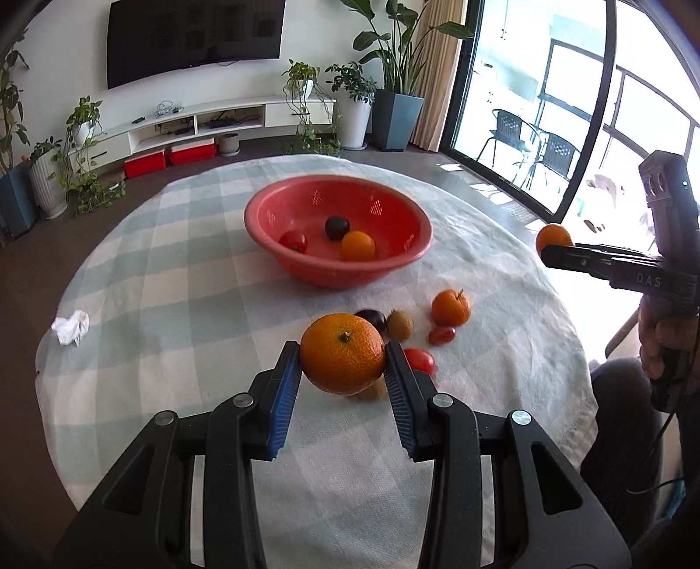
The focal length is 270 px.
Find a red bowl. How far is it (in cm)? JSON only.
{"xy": [337, 206], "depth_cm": 36.0}
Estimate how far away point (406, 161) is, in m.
2.032
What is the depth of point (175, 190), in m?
0.399
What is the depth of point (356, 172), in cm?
50.8
